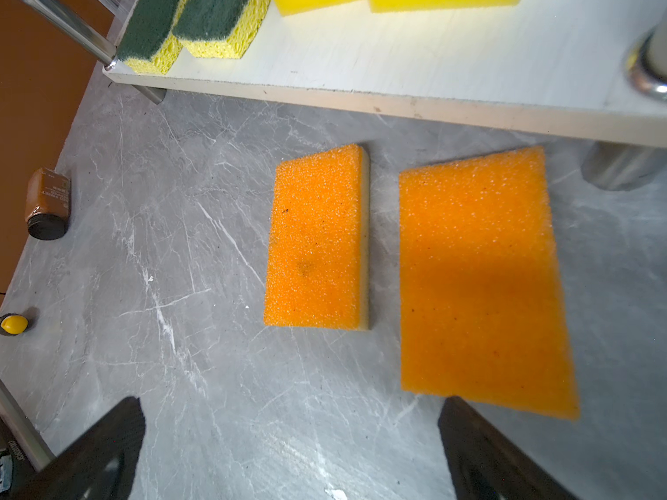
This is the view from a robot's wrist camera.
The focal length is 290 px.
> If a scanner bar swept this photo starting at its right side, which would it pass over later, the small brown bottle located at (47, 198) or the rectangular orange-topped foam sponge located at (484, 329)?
the small brown bottle
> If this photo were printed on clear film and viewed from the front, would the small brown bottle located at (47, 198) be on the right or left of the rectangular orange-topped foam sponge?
left
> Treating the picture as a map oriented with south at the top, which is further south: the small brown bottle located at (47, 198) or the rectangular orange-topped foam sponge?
the small brown bottle
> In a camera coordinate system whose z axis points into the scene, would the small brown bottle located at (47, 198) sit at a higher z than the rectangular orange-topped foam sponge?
yes
